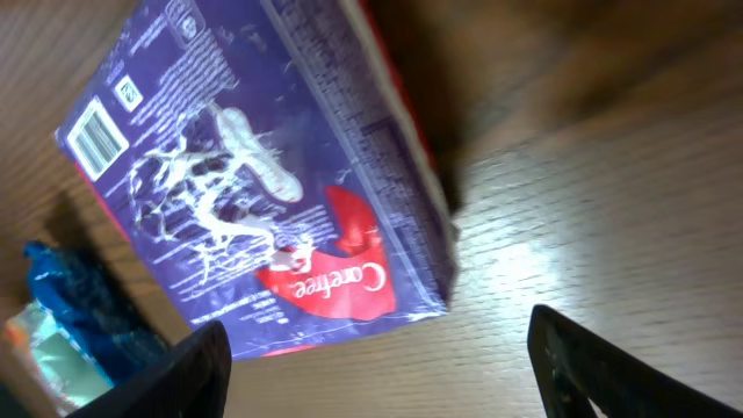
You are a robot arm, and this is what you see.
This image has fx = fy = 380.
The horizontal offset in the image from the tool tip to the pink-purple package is 3.7 cm to the left.
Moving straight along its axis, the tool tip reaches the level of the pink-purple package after 3.4 cm.
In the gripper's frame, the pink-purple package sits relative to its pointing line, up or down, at 4.4 cm up.
